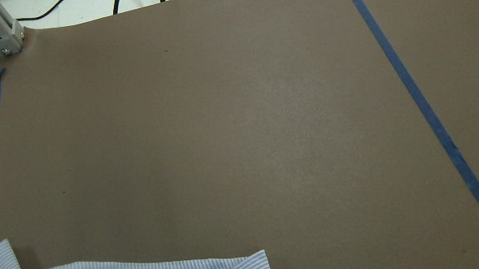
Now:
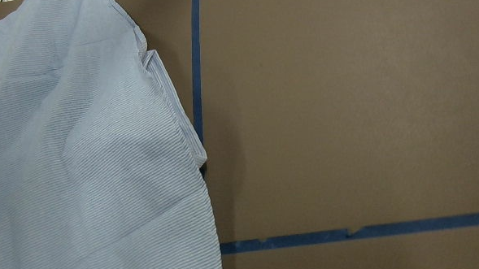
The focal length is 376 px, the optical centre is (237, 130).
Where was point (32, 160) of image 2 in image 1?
out of view
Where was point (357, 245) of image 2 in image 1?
out of view
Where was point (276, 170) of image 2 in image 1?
out of view
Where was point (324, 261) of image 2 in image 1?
out of view
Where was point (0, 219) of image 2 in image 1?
out of view
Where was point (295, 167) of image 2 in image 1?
out of view
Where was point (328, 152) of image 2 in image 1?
out of view
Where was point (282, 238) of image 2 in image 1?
out of view
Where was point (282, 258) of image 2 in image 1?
out of view
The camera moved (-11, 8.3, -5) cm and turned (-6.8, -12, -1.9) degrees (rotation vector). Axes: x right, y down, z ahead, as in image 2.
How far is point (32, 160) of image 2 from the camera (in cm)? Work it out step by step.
Match in image 1: out of view, so can't triangulate
Depth by eye: about 42.0 cm
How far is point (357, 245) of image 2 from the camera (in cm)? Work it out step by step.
Match in image 1: out of view, so can't triangulate
Depth by eye: about 29.6 cm
